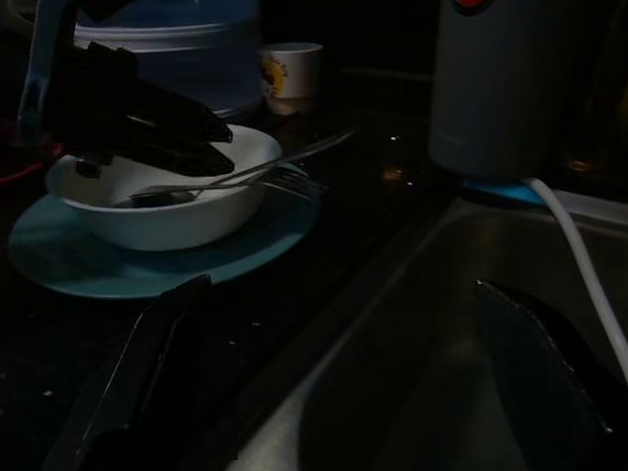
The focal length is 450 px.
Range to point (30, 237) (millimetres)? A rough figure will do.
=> 297
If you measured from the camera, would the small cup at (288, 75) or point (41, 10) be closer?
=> point (41, 10)
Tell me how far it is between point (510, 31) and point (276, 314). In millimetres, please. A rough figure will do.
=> 273
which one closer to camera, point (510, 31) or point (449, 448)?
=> point (510, 31)
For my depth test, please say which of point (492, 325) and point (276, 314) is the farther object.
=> point (276, 314)
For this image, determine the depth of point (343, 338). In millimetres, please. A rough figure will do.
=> 273
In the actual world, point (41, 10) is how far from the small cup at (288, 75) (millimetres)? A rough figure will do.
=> 366
